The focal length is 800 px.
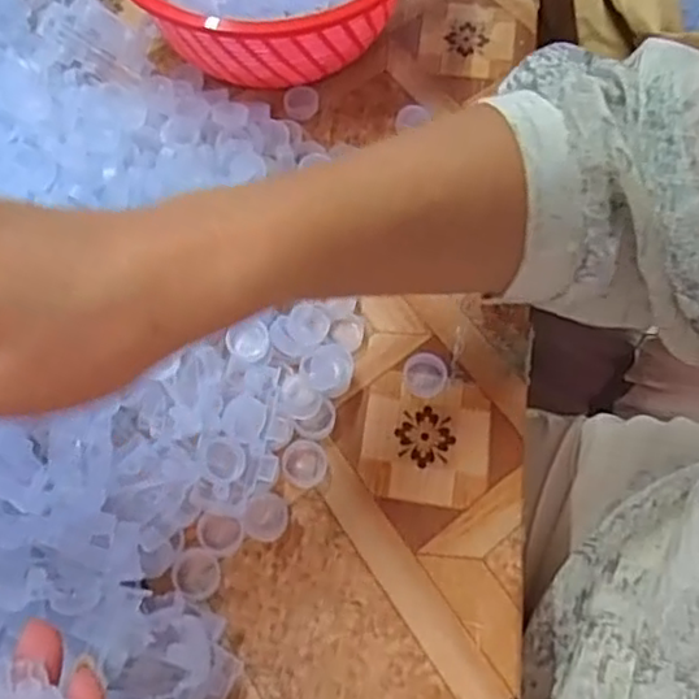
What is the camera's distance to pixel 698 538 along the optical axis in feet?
1.073

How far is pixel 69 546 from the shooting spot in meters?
0.316

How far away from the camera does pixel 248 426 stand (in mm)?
361

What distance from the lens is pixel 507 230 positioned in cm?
29.8

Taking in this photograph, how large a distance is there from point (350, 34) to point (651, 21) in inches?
10.12

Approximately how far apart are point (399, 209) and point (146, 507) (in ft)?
0.558

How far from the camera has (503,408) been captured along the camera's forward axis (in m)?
0.387

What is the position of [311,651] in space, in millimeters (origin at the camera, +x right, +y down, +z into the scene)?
(-16, 122, 336)

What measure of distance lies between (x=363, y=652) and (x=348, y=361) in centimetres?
12.5

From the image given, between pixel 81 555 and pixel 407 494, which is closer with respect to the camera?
pixel 81 555

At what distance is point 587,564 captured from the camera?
0.411m

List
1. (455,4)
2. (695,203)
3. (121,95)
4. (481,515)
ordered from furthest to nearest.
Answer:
(455,4)
(121,95)
(481,515)
(695,203)

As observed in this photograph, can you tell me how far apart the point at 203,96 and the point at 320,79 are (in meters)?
0.070

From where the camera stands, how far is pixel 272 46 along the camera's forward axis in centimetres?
40.6

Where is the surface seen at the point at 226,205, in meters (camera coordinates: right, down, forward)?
(-0.040, -0.047, 0.253)

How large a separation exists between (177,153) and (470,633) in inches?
10.47

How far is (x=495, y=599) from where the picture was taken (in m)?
0.348

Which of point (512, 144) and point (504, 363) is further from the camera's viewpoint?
point (504, 363)

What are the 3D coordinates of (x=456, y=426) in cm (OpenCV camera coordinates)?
(4.9, 3.5, 38.2)

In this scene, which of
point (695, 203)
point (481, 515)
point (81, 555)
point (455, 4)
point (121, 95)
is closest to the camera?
point (695, 203)

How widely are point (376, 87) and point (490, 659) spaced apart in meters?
0.314

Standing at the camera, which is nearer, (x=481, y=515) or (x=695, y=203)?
(x=695, y=203)

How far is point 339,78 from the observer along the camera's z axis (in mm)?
466
